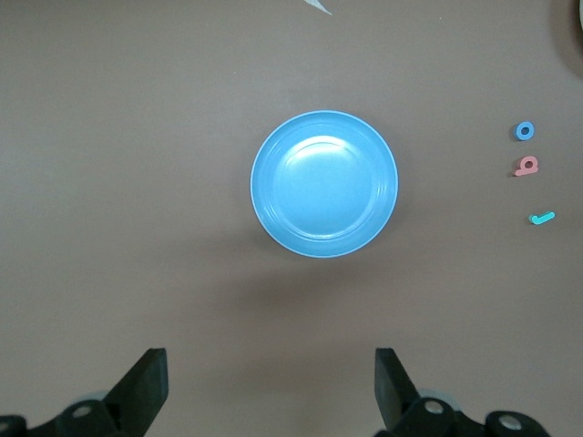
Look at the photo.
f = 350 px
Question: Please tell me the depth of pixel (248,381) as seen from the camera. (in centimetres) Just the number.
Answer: 54.4

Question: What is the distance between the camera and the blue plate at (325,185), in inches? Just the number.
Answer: 19.3

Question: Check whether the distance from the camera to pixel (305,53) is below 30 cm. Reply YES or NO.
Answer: NO

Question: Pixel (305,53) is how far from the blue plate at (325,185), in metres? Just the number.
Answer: 0.177

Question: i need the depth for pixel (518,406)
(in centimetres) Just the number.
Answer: 56.0

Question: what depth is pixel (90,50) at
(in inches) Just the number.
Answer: 18.1

